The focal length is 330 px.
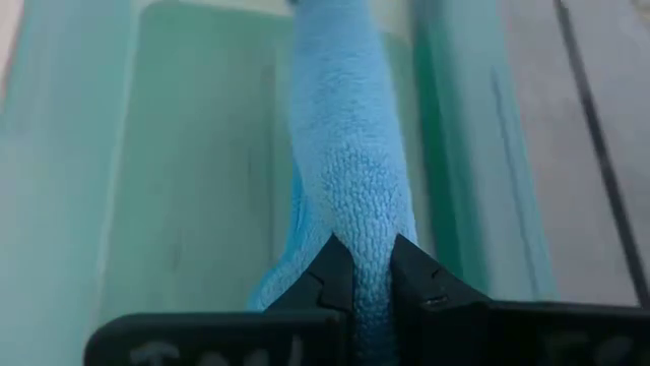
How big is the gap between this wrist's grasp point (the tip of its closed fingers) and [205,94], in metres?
0.138

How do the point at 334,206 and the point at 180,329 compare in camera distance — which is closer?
the point at 180,329

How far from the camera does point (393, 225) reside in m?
0.092

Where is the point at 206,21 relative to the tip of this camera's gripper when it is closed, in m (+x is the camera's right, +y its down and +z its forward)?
(-0.086, -0.121, 0.098)

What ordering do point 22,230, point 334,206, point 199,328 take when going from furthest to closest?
point 22,230
point 334,206
point 199,328

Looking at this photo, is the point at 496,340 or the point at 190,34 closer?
the point at 496,340

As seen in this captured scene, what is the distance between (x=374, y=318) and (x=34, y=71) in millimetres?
200

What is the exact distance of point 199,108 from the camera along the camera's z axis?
191mm

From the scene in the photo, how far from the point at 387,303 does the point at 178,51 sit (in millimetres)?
191

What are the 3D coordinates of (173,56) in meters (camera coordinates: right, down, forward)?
(-0.091, -0.077, 0.196)

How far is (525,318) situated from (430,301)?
0.027 m

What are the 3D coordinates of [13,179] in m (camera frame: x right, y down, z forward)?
(-0.143, -0.002, 0.150)

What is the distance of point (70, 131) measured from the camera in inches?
6.53

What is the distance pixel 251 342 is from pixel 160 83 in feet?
0.631

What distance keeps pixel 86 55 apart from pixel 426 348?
0.707 ft

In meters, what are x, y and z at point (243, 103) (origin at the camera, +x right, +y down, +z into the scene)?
(-0.050, -0.049, 0.198)

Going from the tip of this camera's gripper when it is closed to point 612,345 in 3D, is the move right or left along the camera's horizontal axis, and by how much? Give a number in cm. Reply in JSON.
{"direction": "right", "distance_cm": 2.1}

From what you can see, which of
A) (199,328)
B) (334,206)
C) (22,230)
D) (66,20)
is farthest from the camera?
(66,20)

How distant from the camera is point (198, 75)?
0.196 m

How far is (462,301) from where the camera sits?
60 mm

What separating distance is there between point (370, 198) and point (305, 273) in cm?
3.3

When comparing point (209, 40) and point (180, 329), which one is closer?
point (180, 329)

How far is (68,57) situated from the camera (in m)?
0.173

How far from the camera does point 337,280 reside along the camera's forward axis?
0.229ft

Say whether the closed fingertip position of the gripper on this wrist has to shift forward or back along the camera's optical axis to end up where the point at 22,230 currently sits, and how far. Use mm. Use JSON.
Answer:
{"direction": "forward", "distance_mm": 39}

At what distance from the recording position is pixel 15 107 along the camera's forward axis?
0.514ft

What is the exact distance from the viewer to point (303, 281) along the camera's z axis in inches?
2.70
